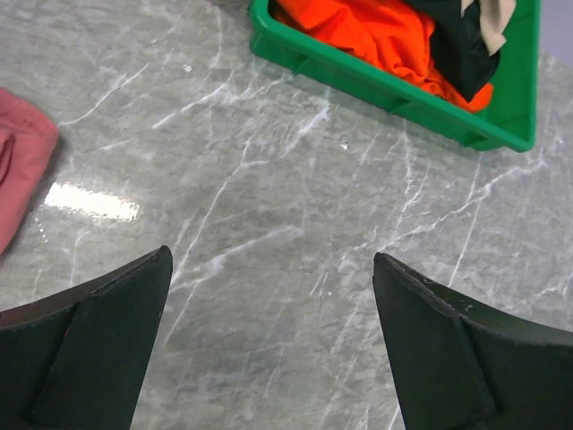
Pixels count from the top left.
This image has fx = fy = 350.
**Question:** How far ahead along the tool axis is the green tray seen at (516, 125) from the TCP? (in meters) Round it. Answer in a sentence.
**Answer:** To be level with the green tray seen at (516, 125), the gripper must still advance 0.29 m.

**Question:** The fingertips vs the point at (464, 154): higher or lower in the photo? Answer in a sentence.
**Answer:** The fingertips are lower in the photo.

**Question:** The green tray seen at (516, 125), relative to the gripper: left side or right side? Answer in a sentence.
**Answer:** The lateral correction needed for the green tray seen at (516, 125) is to the right.

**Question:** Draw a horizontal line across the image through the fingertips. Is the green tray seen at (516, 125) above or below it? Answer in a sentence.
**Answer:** The green tray seen at (516, 125) appears above the fingertips in the image.

